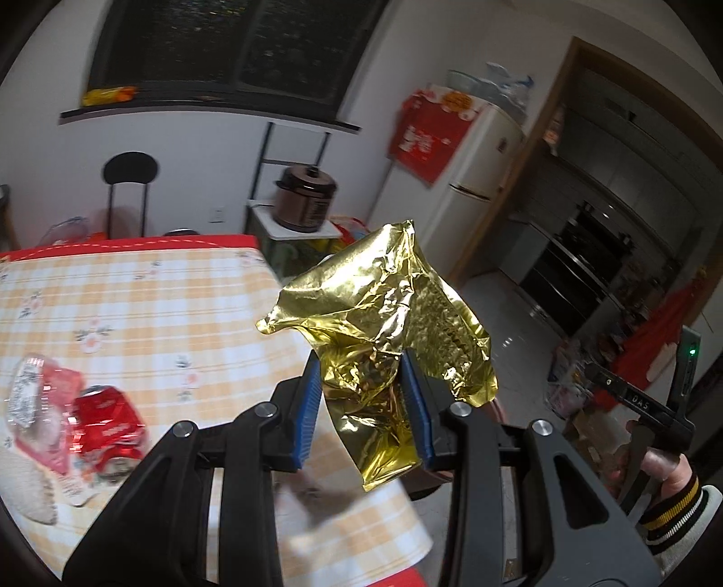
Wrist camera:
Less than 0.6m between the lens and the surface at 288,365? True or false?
true

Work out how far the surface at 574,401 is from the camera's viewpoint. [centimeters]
roughly 143.2cm

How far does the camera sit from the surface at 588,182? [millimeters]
roughly 2283mm

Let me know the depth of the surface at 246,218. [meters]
roughly 1.437m

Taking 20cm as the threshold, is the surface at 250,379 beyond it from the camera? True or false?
true

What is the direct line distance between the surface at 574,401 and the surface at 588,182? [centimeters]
roughly 250.2cm

